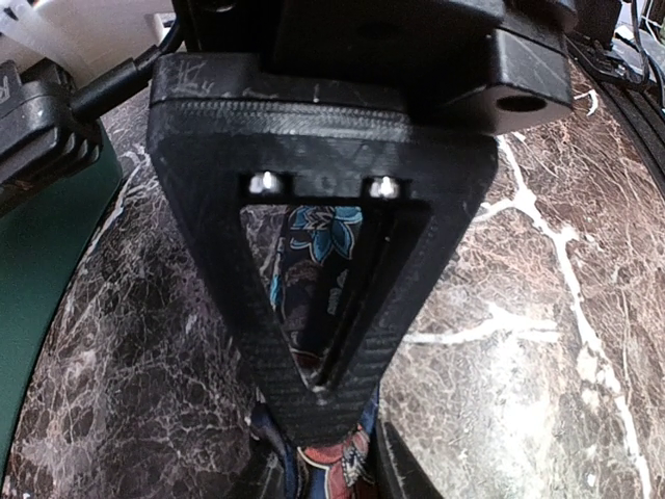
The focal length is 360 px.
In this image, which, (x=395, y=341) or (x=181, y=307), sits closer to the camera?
(x=395, y=341)

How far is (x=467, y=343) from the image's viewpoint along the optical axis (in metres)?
0.120

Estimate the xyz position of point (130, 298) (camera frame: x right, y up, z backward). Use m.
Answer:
(-0.086, -0.021, -0.142)

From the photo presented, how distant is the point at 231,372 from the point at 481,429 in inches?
3.55

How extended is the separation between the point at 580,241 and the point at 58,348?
0.821 feet

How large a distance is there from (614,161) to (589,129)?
0.110 ft

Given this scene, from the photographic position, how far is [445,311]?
0.129 meters

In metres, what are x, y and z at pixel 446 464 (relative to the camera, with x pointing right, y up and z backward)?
(0.040, -0.069, -0.097)

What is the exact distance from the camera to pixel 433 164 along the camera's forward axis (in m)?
0.061

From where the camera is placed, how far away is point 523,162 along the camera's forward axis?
0.173 metres

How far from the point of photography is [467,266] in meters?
0.139

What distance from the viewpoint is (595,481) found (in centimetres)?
8.2

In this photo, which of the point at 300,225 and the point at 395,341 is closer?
the point at 395,341

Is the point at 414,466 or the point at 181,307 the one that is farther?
the point at 181,307

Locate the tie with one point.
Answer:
[317, 234]

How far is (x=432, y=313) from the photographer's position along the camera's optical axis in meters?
0.129

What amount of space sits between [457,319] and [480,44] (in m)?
0.105

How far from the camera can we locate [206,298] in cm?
14.0
